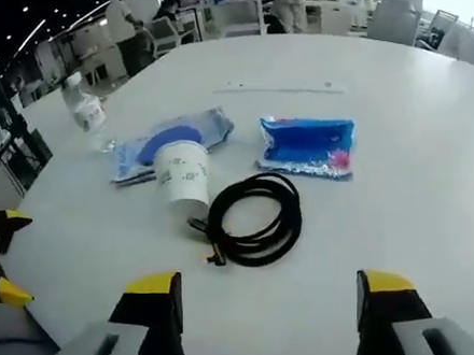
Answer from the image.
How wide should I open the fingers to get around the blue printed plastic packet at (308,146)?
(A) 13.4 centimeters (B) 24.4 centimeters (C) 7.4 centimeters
(C) 7.4 centimeters

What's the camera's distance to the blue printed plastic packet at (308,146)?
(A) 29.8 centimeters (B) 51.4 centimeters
(A) 29.8 centimeters

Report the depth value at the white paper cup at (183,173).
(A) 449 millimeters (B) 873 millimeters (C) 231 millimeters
(C) 231 millimeters

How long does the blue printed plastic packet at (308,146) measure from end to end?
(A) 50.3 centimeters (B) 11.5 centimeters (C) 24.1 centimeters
(B) 11.5 centimeters

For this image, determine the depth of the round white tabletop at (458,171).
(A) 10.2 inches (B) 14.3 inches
(A) 10.2 inches

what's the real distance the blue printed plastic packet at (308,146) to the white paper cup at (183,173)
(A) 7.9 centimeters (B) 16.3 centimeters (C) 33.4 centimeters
(B) 16.3 centimeters

